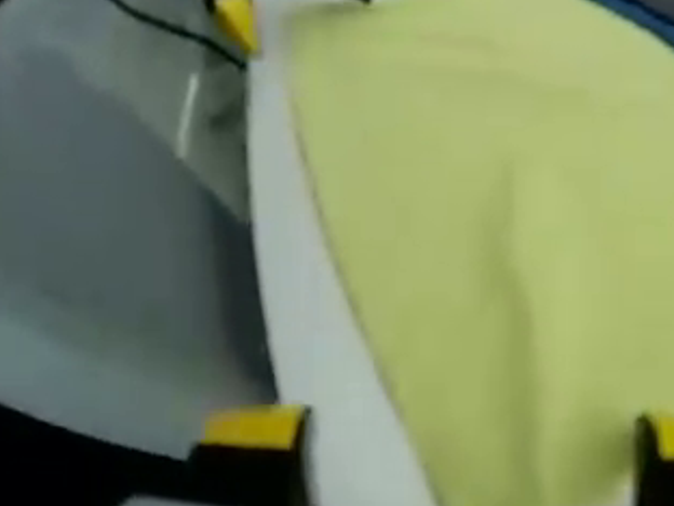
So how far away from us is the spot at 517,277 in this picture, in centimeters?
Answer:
15.2 centimetres
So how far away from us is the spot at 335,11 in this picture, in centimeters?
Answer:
32.8 centimetres
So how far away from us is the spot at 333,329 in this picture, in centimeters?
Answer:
16.6 centimetres
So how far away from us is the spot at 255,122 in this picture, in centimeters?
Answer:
26.5 centimetres
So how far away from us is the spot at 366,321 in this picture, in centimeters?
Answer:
16.3 centimetres
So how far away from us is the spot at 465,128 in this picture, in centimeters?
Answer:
20.5 centimetres
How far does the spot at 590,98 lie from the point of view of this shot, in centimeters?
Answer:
19.2 centimetres
